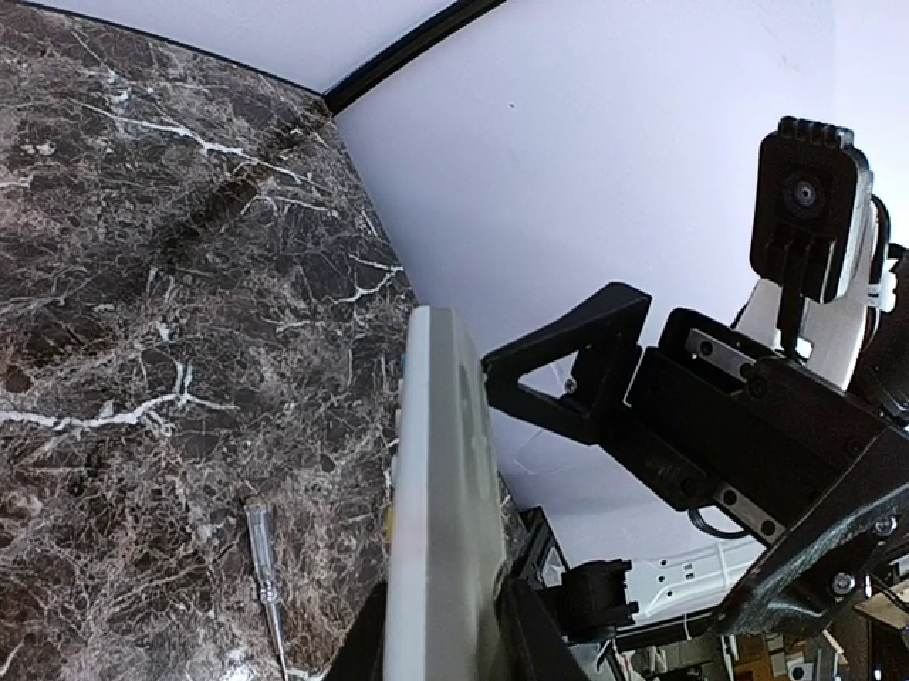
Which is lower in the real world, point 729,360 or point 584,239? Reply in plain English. It's point 584,239.
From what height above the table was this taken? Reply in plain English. The camera is at 280 mm.
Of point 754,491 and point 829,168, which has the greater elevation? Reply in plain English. It's point 829,168.
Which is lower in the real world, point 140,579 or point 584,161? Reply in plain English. Point 140,579 is lower.
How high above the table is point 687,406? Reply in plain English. Its height is 275 mm.
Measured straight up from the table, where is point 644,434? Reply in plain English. Its height is 255 mm.
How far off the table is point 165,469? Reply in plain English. It's 0 mm up.
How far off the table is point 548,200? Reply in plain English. It's 205 mm up.
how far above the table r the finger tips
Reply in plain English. I'd estimate 221 mm.
